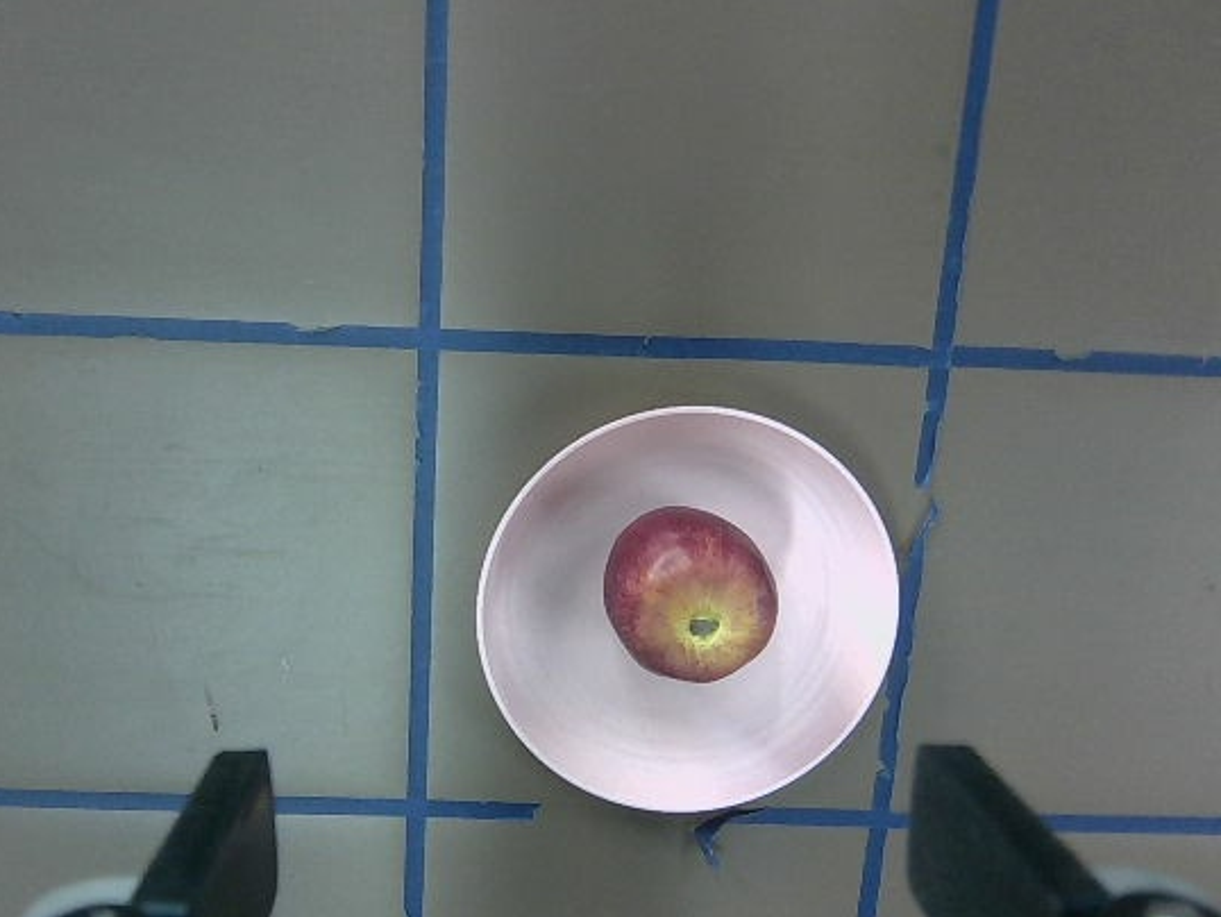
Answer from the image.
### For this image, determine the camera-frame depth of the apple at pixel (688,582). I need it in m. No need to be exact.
Roughly 0.44 m.

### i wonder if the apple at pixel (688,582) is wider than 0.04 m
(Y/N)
Y.

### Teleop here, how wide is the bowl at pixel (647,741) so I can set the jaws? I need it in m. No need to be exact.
Roughly 0.19 m.

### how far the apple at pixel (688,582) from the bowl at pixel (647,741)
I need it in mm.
Roughly 119 mm.

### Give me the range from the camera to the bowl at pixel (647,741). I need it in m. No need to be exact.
Roughly 0.52 m.

